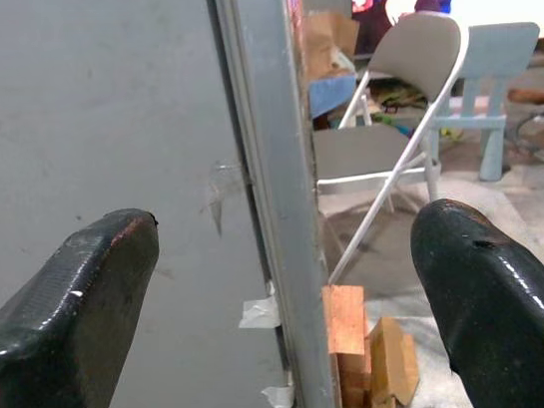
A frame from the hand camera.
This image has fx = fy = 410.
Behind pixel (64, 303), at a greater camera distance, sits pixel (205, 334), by 33.1 cm.
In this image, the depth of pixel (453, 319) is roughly 8.4 cm.
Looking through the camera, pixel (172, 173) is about 30.4 cm away.
